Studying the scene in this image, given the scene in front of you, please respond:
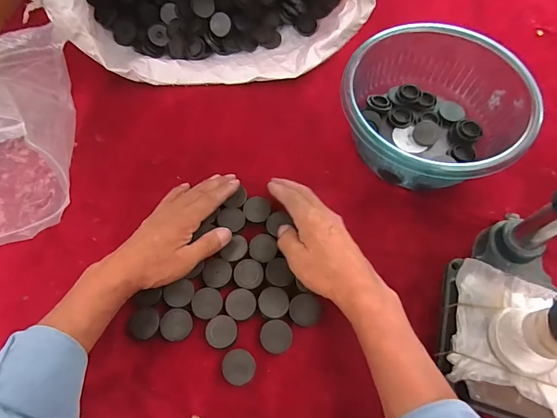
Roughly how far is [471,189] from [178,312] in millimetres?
388

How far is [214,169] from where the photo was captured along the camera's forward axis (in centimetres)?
47.8

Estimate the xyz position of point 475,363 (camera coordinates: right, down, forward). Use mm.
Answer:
(184, 145, 362)

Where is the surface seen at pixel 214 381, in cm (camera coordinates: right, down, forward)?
(-6.5, 17.4, 37.2)

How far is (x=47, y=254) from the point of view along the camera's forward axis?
16.66 inches

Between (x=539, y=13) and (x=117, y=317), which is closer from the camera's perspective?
(x=117, y=317)

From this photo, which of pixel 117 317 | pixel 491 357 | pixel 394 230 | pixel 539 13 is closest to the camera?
pixel 491 357

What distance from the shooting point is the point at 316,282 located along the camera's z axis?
1.163ft

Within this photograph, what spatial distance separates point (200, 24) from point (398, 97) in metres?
0.312

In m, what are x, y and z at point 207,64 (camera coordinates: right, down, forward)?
(-0.106, -0.215, 0.550)

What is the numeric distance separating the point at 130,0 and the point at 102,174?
0.296 meters

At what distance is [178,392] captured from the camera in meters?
0.368

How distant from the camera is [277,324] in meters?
0.382

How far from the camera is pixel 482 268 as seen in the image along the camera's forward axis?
0.380 m

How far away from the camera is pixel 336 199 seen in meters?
0.473

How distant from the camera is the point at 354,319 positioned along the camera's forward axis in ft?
1.114

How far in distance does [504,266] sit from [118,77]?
54.4cm

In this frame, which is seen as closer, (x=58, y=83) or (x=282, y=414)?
(x=282, y=414)

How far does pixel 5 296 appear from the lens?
404 mm

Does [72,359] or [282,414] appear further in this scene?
[282,414]

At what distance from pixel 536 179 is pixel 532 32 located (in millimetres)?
281

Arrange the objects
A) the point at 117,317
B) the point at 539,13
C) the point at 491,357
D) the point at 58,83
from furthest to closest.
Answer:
the point at 539,13
the point at 58,83
the point at 117,317
the point at 491,357

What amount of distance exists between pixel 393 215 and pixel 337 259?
137 millimetres
